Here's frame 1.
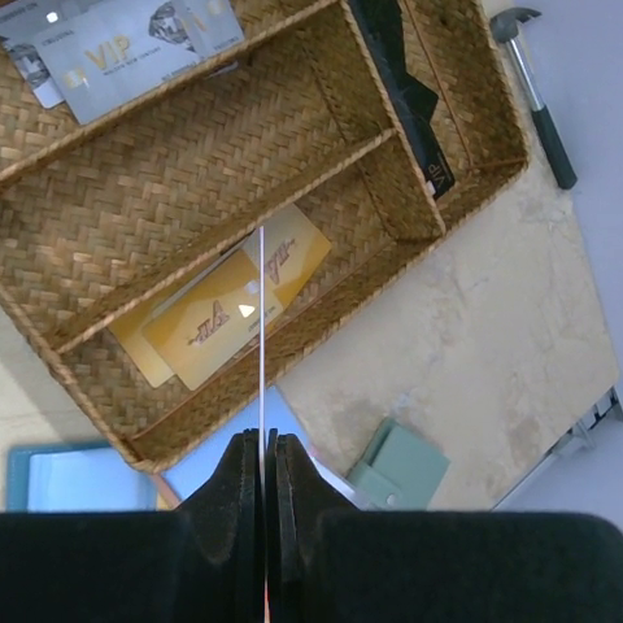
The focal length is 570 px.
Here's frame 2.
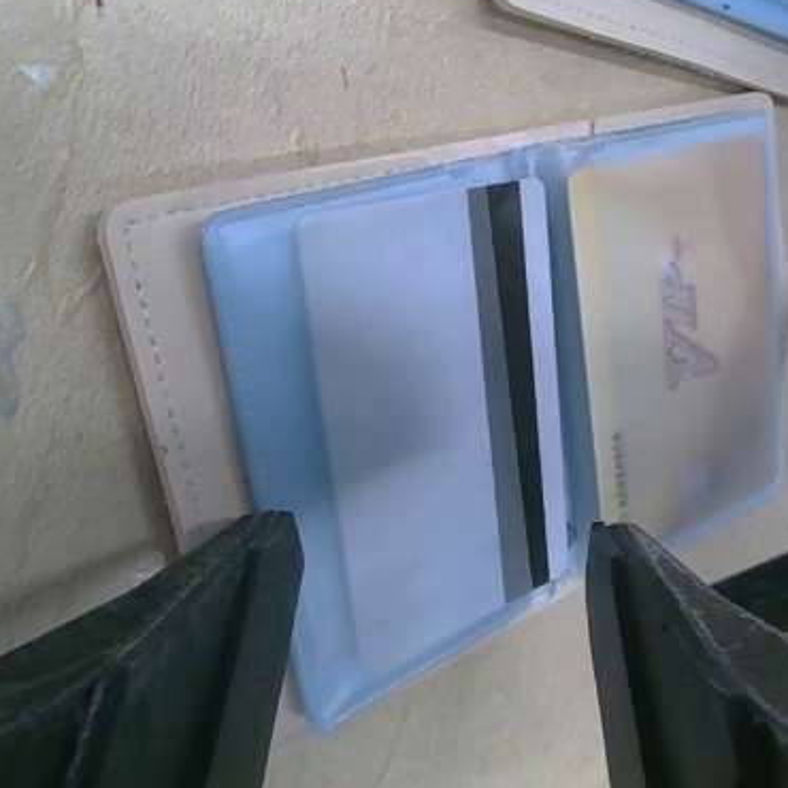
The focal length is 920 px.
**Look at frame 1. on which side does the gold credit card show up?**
Left

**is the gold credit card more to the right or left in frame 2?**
Right

